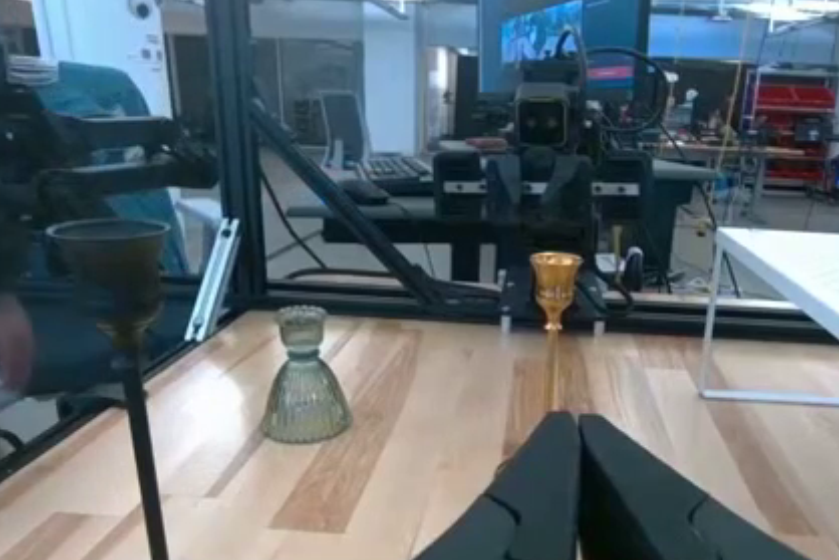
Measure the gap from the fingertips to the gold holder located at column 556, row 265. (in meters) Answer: 0.283 m
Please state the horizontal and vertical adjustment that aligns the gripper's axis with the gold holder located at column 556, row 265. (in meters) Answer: right by 0.013 m; down by 0.045 m
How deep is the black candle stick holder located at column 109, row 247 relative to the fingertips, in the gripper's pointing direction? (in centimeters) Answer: 8.2 cm
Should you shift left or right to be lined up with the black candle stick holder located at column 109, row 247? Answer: left
